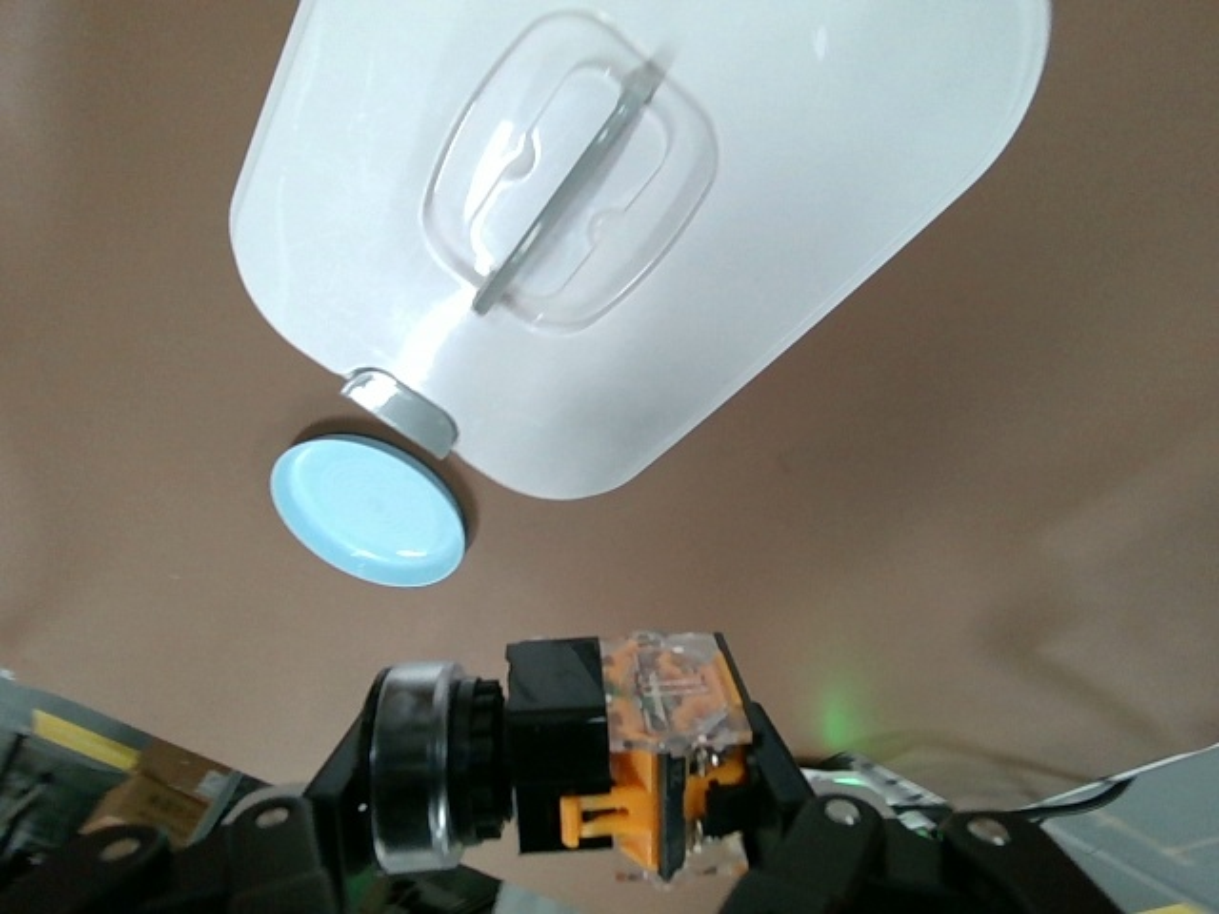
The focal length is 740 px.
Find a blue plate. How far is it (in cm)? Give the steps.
Location: (357, 499)
Edge pixels: (276, 463), (462, 556)
Apparent span = √((462 − 276)² + (556 − 463)²) = 208 px
Actual span ≈ 18.7 cm
Depth = focal length × actual span ÷ apparent span = 740 × 18.7 ÷ 208 = 66.5 cm
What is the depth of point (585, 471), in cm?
40.5
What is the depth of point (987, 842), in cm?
10.5
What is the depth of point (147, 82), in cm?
46.6
